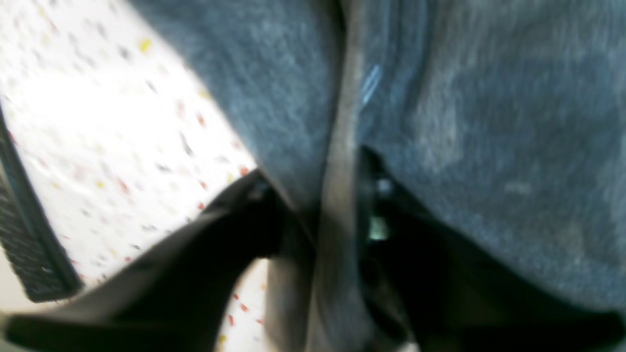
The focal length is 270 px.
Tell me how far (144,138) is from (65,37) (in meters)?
0.100

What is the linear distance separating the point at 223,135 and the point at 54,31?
171 mm

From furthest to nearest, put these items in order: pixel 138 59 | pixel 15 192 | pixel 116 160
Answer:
pixel 15 192
pixel 116 160
pixel 138 59

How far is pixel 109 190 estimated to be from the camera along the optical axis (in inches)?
9.83

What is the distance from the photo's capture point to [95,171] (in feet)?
0.813

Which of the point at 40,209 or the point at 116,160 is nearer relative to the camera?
the point at 116,160

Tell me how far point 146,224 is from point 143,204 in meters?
0.023

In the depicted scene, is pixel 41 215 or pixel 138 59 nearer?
pixel 138 59

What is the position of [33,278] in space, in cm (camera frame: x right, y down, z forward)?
(-35.7, 12.6, 32.7)

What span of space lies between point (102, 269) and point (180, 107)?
0.248 m

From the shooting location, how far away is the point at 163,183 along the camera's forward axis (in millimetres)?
221

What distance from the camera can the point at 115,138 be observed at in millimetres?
223

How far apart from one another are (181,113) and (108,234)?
0.183 m

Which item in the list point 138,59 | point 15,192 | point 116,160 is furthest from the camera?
point 15,192

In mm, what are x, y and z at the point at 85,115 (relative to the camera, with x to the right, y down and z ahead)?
(-200, -55, 227)

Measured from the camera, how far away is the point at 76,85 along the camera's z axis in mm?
218

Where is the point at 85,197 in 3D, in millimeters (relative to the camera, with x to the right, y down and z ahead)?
(-238, 20, 269)

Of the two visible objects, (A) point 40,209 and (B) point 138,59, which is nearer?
(B) point 138,59

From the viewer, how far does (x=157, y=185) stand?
22.4 cm

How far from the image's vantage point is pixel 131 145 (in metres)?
0.219

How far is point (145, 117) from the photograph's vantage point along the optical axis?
0.203 m

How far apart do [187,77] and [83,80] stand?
10.9 cm

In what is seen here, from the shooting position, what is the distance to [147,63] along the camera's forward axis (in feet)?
0.609
